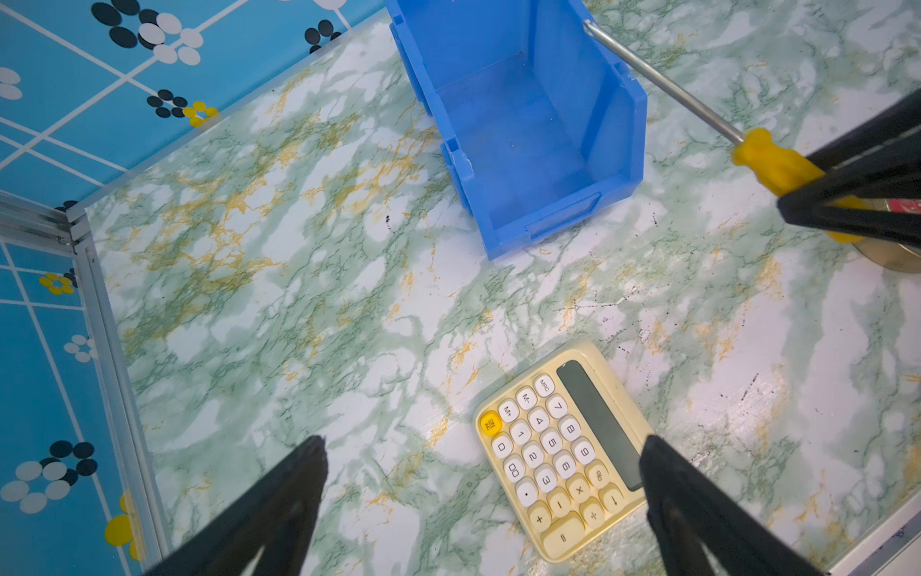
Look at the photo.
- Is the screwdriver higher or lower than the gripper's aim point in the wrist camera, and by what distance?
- Up: 5.9 cm.
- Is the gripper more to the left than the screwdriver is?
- Yes.
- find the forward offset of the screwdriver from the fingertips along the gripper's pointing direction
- 8.9 cm.
